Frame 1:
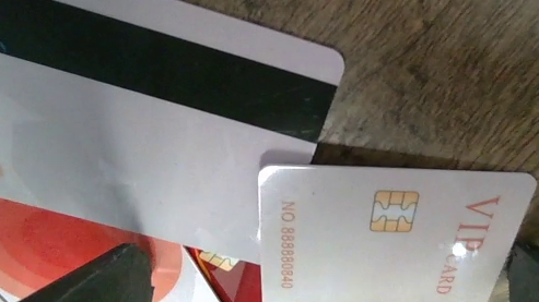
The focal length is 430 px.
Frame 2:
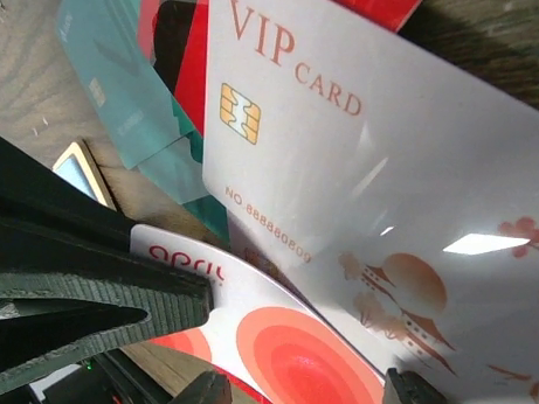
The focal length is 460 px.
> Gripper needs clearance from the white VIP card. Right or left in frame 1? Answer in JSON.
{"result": "left"}
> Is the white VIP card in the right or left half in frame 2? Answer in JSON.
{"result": "right"}
